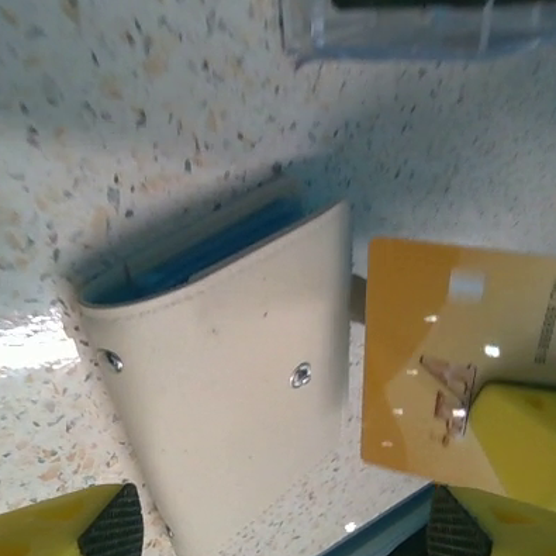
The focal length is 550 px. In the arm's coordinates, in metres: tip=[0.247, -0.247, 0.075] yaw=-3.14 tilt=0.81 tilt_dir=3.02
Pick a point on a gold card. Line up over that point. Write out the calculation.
Gold card: pixel (460, 318)
Going straight down, the gripper lands at: (110, 370)
Gap right in the image ≈ 0.078 m
Gap up in the image ≈ -0.001 m
Image right, in the arm's axes = (cos(yaw), sin(yaw)) = (cos(-3.14), sin(-3.14)) = (-1.000, -0.002)
Image up, in the arm's axes = (-sin(yaw), cos(yaw)) = (0.002, -1.000)
Move = gap right * image right + gap up * image up = 0.078 * (-1.000, -0.002) + (-0.001) * (0.002, -1.000) = (-0.078, 0.001) m
New position = tip + move = (0.247, -0.247) + (-0.078, 0.001) = (0.169, -0.246) m
Length of the move = sqrt((-0.078)^2 + 0.001^2) = 0.078 m
Lined up already (within 0.02 m)? 0.078 >= 0.02, so no
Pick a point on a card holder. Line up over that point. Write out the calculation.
Card holder: pixel (225, 362)
Going straight down, the gripper lands at: (110, 370)
Gap right in the image ≈ 0.028 m
Gap up in the image ≈ -0.009 m
Image right, in the arm's axes = (cos(yaw), sin(yaw)) = (cos(-3.14), sin(-3.14)) = (-1.000, -0.002)
Image up, in the arm's axes = (-sin(yaw), cos(yaw)) = (0.002, -1.000)
Move = gap right * image right + gap up * image up = 0.028 * (-1.000, -0.002) + (-0.009) * (0.002, -1.000) = (-0.028, 0.009) m
New position = tip + move = (0.247, -0.247) + (-0.028, 0.009) = (0.219, -0.238) m
Length of the move = sqrt((-0.028)^2 + 0.009^2) = 0.029 m
Lined up already (within 0.02 m)? 0.029 >= 0.02, so no
